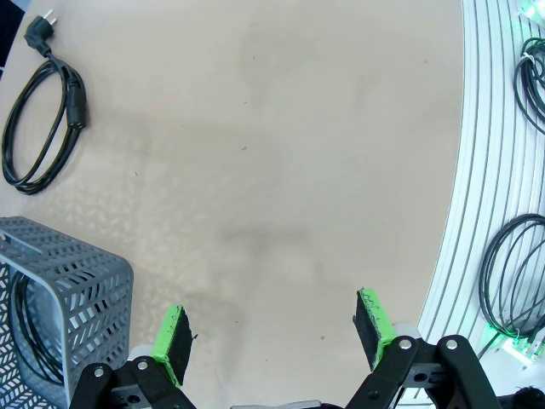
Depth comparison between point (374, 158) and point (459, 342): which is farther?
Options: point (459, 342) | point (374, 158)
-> point (374, 158)
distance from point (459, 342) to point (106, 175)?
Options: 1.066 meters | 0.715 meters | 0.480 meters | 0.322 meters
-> 0.322 meters
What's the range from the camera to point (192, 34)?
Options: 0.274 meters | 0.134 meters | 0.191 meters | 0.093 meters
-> 0.274 meters
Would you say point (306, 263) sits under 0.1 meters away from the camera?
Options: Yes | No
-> No
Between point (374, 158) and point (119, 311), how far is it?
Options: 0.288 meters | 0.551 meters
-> 0.288 meters
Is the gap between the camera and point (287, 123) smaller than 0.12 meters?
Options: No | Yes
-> No
